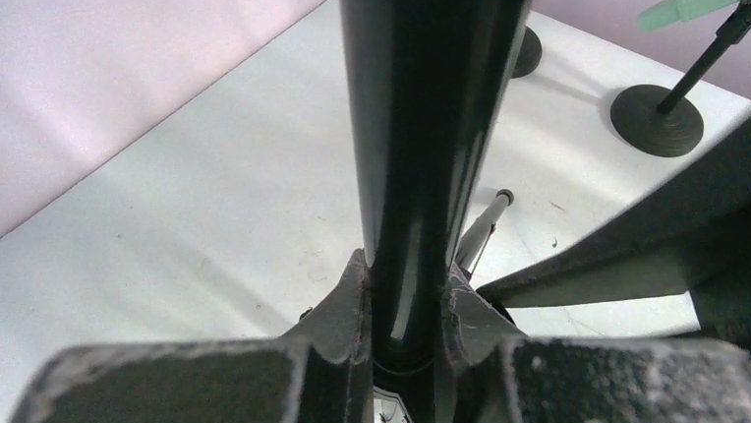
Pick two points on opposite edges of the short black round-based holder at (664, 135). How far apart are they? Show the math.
Real size: about 11.0 cm
Opposite edges: (614, 100), (698, 141)
Size in the image = sqrt((698 - 614)^2 + (141 - 100)^2) = 93 px
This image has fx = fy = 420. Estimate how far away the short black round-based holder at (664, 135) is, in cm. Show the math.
Depth = focal length * real size / size in the image = 420 * 11.0 / 93 = 49.7 cm
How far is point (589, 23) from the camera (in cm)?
66.6
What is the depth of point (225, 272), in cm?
39.4
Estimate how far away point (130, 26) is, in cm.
40.8
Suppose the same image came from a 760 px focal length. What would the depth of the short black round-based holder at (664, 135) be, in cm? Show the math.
Depth = focal length * real size / size in the image = 760 * 11.0 / 93 = 89.9 cm
